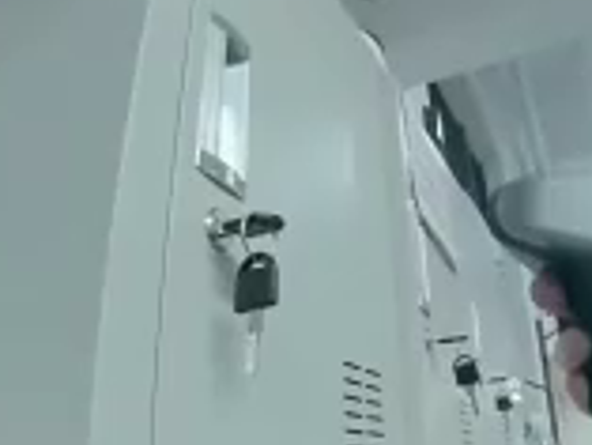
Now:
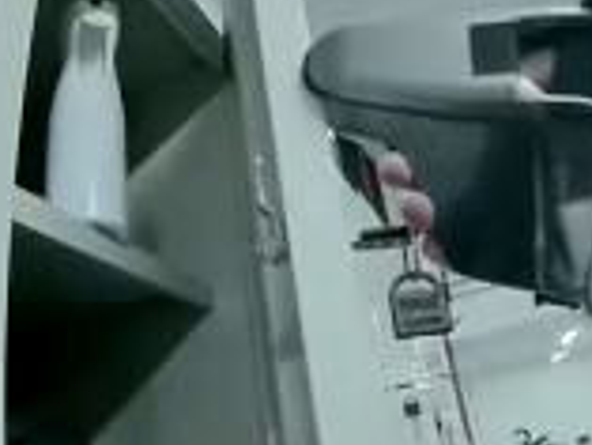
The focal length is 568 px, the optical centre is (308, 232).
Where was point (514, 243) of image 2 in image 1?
moved
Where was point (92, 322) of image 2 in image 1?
hidden
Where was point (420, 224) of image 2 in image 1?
moved
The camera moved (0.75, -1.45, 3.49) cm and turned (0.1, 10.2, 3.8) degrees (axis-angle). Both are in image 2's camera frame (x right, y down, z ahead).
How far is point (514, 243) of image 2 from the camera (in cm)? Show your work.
Match in image 1: it moved, so can't triangulate
Depth ≈ 22.9 cm
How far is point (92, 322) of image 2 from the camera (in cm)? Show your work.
Match in image 1: hidden, so can't triangulate
Depth ≈ 49.3 cm
